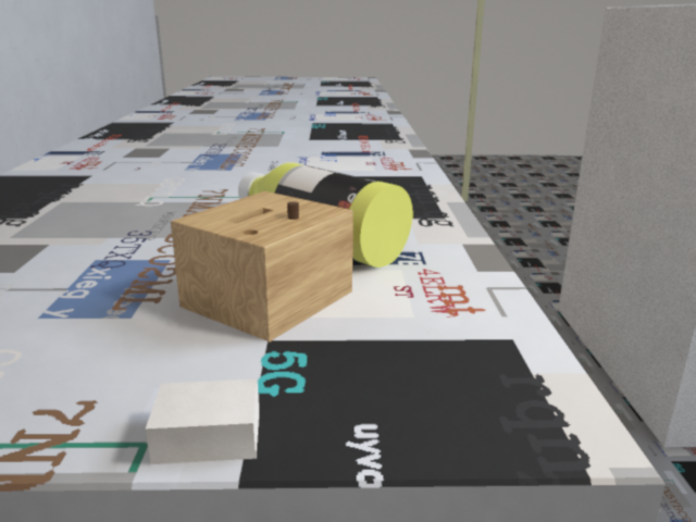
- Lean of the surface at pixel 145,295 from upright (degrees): 90 deg
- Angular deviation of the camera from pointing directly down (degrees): 68 deg
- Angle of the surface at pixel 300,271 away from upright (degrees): 0 deg
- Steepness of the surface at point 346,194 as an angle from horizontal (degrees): 38 deg
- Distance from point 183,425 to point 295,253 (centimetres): 13 cm
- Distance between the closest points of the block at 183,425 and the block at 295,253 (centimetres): 7 cm
